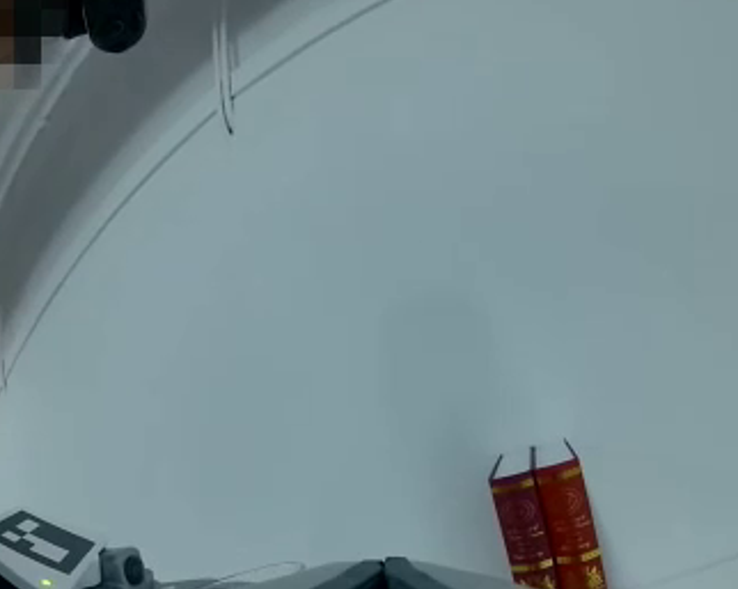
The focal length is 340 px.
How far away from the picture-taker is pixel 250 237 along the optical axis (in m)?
0.792

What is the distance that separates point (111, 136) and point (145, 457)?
141.9 cm

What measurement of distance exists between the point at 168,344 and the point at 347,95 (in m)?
0.745

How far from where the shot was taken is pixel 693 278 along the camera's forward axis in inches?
15.89

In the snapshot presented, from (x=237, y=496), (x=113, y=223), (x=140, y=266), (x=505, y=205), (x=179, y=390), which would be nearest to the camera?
(x=505, y=205)

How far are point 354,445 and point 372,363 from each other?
0.149m

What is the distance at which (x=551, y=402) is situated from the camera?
0.448m

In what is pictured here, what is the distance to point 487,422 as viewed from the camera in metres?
0.479

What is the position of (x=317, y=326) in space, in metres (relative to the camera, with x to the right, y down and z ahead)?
(-0.097, 0.058, 0.652)

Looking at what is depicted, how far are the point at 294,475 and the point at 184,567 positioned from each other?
0.499 metres

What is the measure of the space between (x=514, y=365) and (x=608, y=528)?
283 mm

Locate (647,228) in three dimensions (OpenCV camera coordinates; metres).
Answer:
(0.414, -0.123, 0.452)

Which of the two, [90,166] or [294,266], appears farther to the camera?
[90,166]

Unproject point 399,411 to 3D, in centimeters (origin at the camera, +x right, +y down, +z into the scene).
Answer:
(5.1, 18.9, 54.1)

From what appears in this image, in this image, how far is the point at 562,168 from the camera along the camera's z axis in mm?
534

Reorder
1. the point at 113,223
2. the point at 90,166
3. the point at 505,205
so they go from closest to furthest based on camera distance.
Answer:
the point at 505,205
the point at 113,223
the point at 90,166

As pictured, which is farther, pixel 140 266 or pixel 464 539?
pixel 140 266

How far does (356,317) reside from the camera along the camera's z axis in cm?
62.2

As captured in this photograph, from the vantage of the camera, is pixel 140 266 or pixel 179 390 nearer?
pixel 179 390

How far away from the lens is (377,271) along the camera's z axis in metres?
0.628

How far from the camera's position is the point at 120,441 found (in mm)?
881

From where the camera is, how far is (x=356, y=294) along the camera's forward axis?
0.634 meters

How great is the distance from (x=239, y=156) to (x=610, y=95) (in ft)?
2.704
